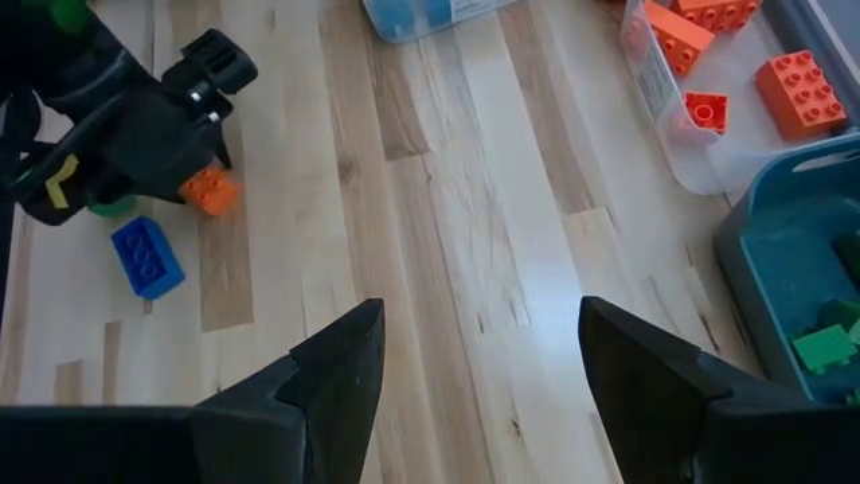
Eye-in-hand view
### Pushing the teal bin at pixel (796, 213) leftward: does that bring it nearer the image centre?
yes

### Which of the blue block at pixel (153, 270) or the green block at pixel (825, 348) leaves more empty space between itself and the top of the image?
the green block

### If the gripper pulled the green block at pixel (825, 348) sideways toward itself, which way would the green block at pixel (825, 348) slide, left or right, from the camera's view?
left

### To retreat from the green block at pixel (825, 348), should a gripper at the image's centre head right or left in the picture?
left

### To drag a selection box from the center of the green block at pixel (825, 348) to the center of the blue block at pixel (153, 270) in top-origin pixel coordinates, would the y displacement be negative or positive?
negative

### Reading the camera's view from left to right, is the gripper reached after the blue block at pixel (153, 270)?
yes

